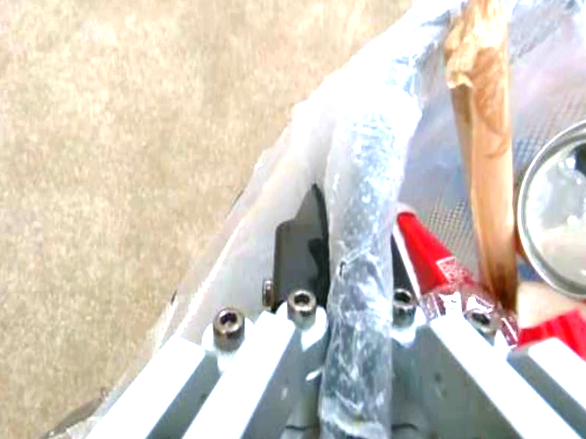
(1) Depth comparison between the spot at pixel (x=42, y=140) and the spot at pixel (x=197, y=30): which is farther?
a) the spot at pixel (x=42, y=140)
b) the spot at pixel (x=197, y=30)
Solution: b
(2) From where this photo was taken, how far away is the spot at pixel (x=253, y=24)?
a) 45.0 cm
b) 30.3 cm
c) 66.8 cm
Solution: c
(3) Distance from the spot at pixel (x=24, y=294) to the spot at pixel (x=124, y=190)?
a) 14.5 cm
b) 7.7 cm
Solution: a
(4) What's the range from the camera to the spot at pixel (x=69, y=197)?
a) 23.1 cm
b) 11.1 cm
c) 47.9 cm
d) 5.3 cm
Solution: c
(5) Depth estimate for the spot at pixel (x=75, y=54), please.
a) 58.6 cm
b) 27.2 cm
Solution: a
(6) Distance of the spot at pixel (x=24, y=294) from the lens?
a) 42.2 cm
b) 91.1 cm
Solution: a
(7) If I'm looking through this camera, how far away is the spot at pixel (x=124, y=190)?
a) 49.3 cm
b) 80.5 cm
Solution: a
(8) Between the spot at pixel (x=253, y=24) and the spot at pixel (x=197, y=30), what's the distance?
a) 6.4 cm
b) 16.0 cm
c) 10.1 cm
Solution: c
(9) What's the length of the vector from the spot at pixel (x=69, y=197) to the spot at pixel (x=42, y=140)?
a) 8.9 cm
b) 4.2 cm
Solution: a
